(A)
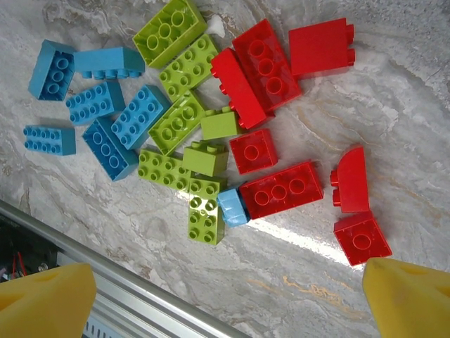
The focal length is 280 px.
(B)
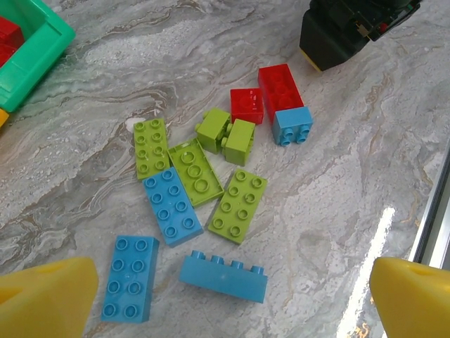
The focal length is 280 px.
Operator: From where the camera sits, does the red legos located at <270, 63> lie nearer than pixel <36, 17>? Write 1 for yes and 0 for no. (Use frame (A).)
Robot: 1
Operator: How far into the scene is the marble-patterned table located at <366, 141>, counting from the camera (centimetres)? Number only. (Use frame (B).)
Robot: 28.1
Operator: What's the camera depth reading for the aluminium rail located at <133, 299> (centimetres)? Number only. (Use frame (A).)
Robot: 35.0
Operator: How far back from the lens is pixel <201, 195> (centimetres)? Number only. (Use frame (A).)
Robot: 26.0
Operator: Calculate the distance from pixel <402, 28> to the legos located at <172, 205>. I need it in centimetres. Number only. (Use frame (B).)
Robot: 35.8
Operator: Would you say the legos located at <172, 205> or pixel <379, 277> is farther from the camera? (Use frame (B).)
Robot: legos located at <172, 205>
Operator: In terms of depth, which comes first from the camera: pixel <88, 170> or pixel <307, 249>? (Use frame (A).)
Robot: pixel <307, 249>
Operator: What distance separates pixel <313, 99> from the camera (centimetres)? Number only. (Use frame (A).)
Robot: 22.7
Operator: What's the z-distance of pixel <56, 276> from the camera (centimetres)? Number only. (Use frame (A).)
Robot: 7.9
